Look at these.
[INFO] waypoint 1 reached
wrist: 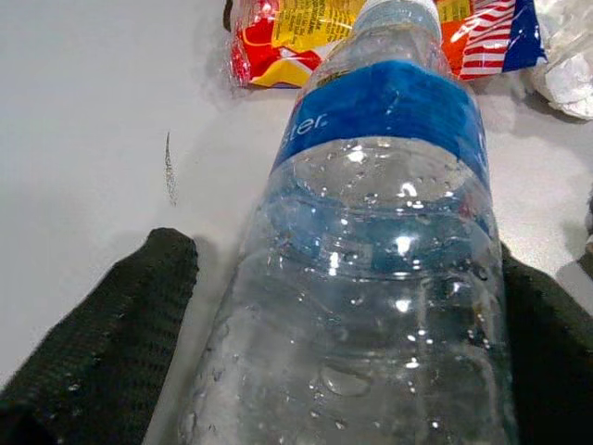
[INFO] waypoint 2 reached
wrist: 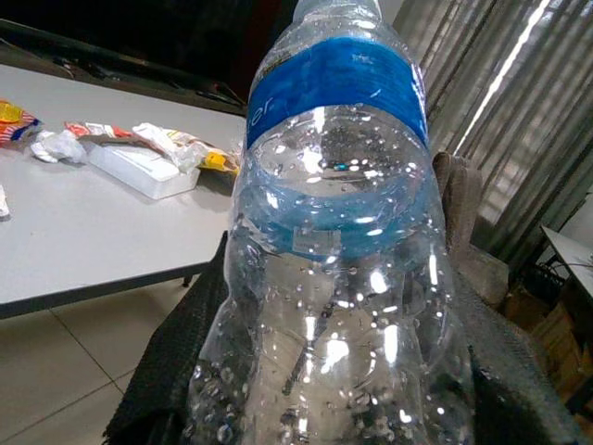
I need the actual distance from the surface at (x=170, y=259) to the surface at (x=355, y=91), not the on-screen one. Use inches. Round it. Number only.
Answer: 15
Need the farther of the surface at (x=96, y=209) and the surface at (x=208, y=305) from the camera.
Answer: surface at (x=96, y=209)
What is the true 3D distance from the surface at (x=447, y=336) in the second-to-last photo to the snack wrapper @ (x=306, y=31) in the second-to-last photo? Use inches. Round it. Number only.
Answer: 6
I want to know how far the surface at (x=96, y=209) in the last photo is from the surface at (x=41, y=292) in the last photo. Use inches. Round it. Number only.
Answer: 6
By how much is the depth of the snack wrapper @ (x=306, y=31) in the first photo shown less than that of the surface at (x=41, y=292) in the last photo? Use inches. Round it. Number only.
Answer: 5
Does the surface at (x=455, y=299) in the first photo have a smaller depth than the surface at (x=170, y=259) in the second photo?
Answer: yep
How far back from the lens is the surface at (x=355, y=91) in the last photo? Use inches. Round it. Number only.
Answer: 3
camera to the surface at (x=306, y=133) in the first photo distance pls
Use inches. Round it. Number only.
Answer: 3
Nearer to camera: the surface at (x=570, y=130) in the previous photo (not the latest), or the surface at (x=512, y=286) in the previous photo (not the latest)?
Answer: surface at (x=512, y=286) in the previous photo (not the latest)
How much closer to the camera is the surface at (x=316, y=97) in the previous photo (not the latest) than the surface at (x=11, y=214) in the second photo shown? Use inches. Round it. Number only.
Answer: 11
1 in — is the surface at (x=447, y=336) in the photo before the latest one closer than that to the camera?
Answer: nope
